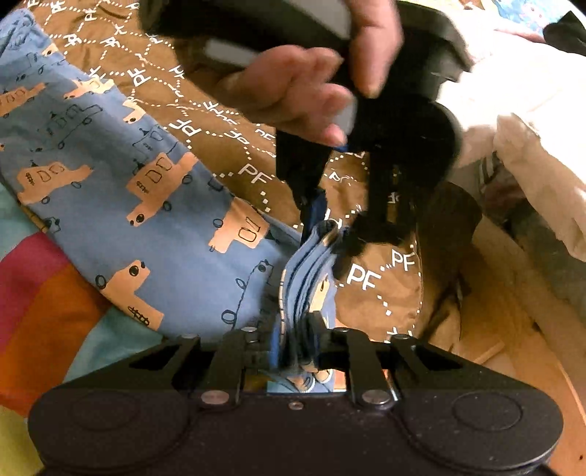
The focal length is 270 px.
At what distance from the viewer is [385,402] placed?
5.2cm

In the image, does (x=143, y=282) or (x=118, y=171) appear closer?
(x=143, y=282)

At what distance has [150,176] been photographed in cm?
21.1

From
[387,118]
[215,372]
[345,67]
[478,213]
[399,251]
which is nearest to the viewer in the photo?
[215,372]

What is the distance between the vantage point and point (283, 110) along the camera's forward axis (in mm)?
92

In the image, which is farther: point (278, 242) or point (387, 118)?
point (278, 242)

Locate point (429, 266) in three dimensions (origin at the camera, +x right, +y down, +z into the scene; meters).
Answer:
(0.173, 0.017, 0.329)

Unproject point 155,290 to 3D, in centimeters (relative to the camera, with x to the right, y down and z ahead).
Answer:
(-9.1, 2.4, 15.9)

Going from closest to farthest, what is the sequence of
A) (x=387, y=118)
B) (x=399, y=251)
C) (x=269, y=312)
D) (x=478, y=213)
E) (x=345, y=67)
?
(x=345, y=67)
(x=387, y=118)
(x=269, y=312)
(x=399, y=251)
(x=478, y=213)

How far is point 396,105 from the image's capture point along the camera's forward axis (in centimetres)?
12.1

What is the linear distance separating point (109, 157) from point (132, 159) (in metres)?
0.02

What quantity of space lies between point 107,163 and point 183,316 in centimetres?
15.9

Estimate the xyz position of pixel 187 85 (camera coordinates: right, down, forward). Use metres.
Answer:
(-0.182, -0.278, 0.366)

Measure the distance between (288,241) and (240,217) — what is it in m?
0.05

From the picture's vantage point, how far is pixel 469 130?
24.2 cm

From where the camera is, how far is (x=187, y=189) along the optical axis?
0.748 feet

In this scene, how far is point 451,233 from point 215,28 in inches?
15.65

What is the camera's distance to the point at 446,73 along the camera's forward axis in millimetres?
104

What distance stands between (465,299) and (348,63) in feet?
1.33

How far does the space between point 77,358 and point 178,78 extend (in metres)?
0.44

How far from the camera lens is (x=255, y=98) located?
0.271ft

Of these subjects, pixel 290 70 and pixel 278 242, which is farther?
pixel 278 242

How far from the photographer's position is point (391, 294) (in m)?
0.26
